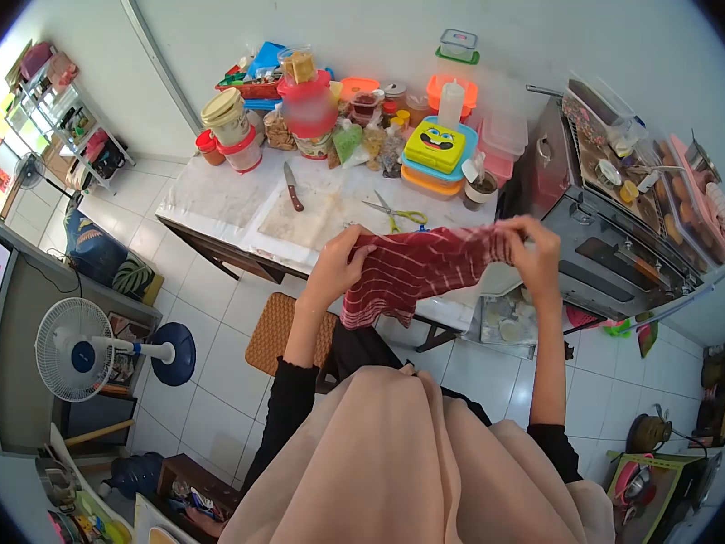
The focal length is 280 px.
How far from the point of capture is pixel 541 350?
321 millimetres

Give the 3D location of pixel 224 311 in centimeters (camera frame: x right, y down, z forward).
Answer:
(-76.3, 21.5, 139.9)

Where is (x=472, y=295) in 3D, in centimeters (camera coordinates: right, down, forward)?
(26.3, 5.5, 62.9)

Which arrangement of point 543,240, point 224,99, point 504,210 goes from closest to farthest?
point 543,240, point 224,99, point 504,210

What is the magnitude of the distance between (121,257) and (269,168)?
1052mm

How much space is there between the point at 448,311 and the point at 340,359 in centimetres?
28.7

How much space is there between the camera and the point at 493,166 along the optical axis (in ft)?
2.42

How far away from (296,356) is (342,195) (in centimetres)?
51.6

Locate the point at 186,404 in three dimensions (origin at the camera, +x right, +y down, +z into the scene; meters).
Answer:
(-0.989, 0.746, 1.213)

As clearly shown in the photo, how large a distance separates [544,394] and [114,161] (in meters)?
3.34

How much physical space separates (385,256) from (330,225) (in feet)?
1.06

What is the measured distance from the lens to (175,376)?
1.26 meters

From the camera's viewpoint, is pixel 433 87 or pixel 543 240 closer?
pixel 543 240

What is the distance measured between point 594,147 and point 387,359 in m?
0.68

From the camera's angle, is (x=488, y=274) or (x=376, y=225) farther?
(x=376, y=225)

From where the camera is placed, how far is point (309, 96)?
1.997ft

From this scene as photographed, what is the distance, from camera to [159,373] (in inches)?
50.07

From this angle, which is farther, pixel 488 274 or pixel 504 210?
pixel 504 210

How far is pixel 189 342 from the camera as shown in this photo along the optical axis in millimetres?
1326

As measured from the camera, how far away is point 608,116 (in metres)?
0.34

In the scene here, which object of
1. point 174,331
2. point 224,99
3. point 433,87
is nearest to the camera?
point 224,99

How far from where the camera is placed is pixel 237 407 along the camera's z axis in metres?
1.20

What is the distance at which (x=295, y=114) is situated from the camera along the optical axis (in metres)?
0.64
